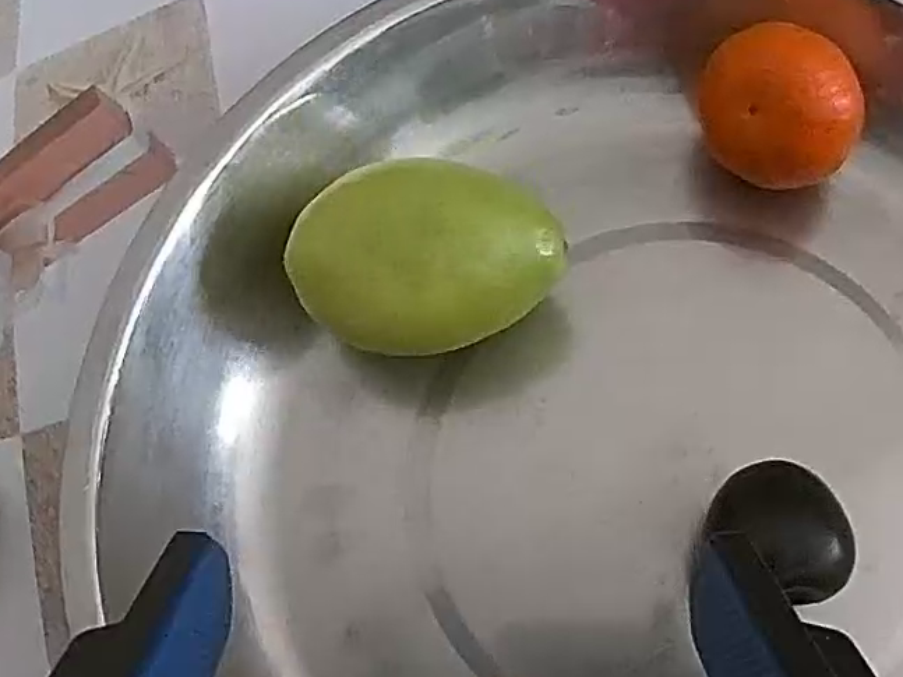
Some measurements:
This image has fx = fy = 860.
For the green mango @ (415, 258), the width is 37 mm.
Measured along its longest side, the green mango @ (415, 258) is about 55 mm.
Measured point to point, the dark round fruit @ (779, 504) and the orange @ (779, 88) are 84 mm apart.
